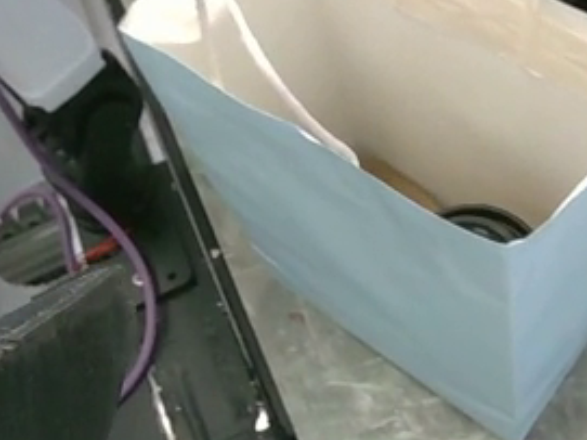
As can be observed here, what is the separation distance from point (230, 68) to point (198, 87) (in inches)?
3.05

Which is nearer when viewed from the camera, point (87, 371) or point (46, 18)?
point (87, 371)

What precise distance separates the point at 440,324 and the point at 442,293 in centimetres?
4.3

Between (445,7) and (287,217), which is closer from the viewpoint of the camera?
(445,7)

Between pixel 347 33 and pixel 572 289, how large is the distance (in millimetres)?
189

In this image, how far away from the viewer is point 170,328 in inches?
24.20

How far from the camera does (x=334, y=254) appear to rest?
1.426 feet

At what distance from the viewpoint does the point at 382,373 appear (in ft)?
1.850

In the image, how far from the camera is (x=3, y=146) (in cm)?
73.4

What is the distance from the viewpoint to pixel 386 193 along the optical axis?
12.67 inches

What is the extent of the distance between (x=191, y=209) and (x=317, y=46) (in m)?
0.209

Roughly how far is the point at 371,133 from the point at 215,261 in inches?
6.15

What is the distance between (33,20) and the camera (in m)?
0.500

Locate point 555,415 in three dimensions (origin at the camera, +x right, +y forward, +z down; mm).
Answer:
(164, 523, 122)

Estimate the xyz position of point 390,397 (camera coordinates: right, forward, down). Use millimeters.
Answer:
(64, 555, 115)

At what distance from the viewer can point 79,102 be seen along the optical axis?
0.553m

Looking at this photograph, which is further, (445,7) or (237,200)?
(237,200)

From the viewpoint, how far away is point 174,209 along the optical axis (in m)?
0.660

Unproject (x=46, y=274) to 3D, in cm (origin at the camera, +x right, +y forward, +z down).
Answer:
(-18.0, 65.5, 3.9)

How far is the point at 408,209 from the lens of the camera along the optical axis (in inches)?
12.59

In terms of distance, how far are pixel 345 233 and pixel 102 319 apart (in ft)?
0.849

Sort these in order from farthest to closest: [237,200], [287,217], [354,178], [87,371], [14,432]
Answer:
[237,200], [287,217], [354,178], [87,371], [14,432]

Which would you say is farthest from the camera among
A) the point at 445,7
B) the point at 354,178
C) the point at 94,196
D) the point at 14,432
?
the point at 94,196
